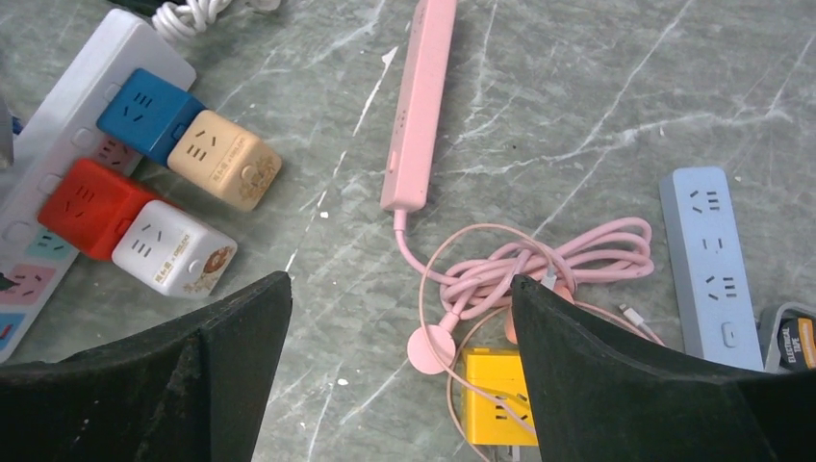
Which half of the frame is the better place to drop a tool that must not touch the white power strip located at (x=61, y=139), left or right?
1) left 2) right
2

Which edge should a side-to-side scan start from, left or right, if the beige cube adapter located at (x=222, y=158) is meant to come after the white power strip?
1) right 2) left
2

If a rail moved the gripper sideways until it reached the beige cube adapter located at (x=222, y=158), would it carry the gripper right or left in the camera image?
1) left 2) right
1

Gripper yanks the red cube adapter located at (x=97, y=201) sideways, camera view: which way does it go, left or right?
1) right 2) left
1

